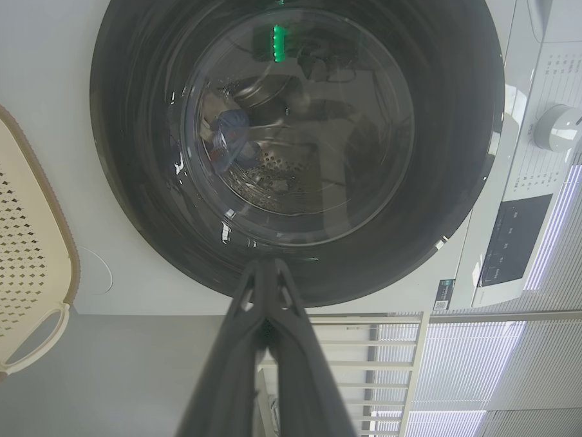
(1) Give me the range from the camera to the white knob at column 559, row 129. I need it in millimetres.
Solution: 355mm
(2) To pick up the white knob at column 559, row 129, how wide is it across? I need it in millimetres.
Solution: 51mm
